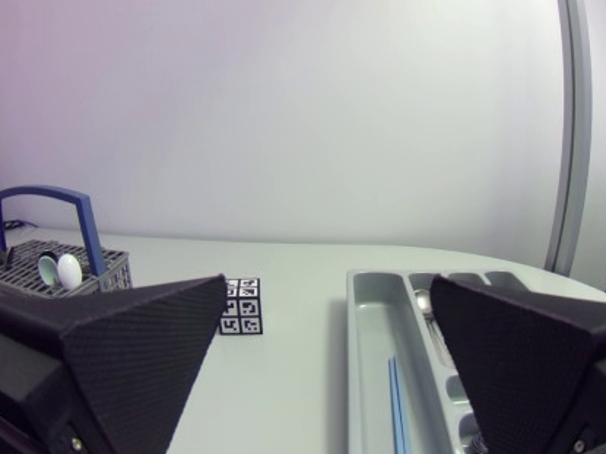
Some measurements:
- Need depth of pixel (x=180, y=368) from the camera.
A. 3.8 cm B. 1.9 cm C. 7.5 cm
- C
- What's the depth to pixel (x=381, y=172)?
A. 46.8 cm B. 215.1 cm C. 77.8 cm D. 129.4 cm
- C
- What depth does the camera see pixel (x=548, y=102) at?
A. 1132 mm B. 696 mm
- B
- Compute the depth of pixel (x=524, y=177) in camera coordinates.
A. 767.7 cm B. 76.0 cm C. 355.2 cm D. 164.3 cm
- B
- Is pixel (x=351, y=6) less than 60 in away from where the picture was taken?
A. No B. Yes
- B
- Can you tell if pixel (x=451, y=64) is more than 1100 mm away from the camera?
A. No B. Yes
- A
